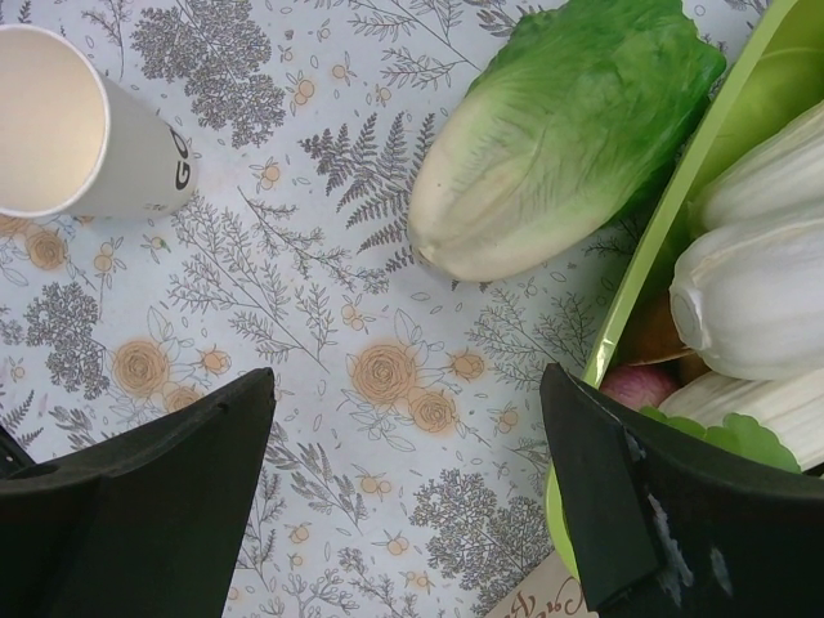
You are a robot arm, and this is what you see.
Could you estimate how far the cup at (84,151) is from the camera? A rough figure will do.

From the viewpoint of this photo, the cup at (84,151) is 303 mm away.

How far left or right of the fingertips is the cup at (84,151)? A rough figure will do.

In the left-right direction, the cup at (84,151) is displaced from the claw by 198 mm to the left.

